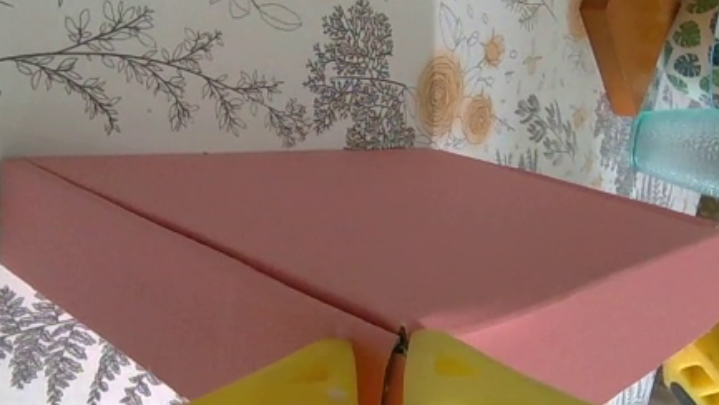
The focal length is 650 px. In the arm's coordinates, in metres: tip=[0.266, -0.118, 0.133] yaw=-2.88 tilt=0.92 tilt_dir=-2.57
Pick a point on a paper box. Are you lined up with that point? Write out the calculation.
Paper box: at (210, 264)
Spot straight below the gripper: (238, 308)
Gap right in the image ≈ -0.002 m
Gap up in the image ≈ 0.008 m
Image right, in the arm's axes = (cos(yaw), sin(yaw)) = (cos(-2.88), sin(-2.88)) = (-0.966, -0.259)
Image up, in the arm's axes = (-sin(yaw), cos(yaw)) = (0.259, -0.966)
Move = gap right · image right + gap up · image up = -0.002 · (-0.966, -0.259) + 0.008 · (0.259, -0.966) = (0.004, -0.007) m
Goal = tip + move = (0.266, -0.118) + (0.004, -0.007) = (0.270, -0.125) m
Length of the move = √(0.004² + (-0.007)²) = 0.008 m
Lined up (within 0.02 m)? 0.008 < 0.02, so yes
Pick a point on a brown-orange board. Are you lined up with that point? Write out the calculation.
Brown-orange board: at (626, 7)
Spot straight below the gripper: (238, 308)
Gap right in the image ≈ 0.408 m
Gap up in the image ≈ 0.044 m
Image right, in the arm's axes = (cos(yaw), sin(yaw)) = (cos(-2.88), sin(-2.88)) = (-0.966, -0.259)
Image up, in the arm's axes = (-sin(yaw), cos(yaw)) = (0.259, -0.966)
Move = gap right · image right + gap up · image up = 0.408 · (-0.966, -0.259) + 0.044 · (0.259, -0.966) = (-0.383, -0.148) m
Goal = tip + move = (0.266, -0.118) + (-0.383, -0.148) = (-0.117, -0.266) m
Length of the move = √((-0.383)² + (-0.148)²) = 0.411 m
Lined up (within 0.02 m)? 0.411 ≥ 0.02, so no
